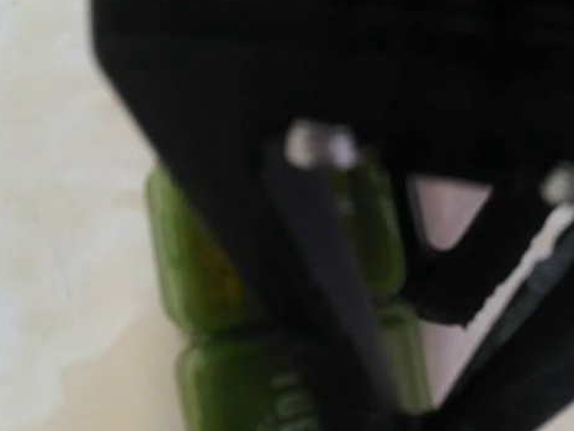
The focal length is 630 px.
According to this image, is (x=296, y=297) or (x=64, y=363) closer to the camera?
(x=296, y=297)

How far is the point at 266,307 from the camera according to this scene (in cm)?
6.9

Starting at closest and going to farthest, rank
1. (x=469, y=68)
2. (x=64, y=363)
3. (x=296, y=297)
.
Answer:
(x=469, y=68)
(x=296, y=297)
(x=64, y=363)

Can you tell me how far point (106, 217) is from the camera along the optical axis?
0.107 metres

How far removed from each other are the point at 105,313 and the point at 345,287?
2.01 inches

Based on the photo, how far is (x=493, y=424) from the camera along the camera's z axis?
0.072m

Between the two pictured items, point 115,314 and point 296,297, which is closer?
point 296,297

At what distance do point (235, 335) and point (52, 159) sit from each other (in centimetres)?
4.5

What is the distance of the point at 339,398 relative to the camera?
0.255 ft

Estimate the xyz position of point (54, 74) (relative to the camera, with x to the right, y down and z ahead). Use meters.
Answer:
(-0.041, -0.025, 0.107)

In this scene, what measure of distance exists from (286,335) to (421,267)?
0.171ft

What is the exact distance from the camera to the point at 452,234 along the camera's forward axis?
14.2 centimetres

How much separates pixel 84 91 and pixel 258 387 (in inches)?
2.38

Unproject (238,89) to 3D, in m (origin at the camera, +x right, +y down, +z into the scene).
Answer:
(-0.004, -0.009, 0.047)

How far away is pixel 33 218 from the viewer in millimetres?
101

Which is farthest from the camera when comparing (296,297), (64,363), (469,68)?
(64,363)

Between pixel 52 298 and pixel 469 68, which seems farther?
pixel 52 298

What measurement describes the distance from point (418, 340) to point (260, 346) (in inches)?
1.15

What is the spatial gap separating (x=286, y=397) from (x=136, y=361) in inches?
1.18

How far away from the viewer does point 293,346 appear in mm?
73

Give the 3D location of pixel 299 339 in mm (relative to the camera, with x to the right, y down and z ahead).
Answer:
(1, 14, 72)

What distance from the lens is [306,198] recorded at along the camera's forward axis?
6.2cm

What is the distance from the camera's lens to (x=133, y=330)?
105 millimetres
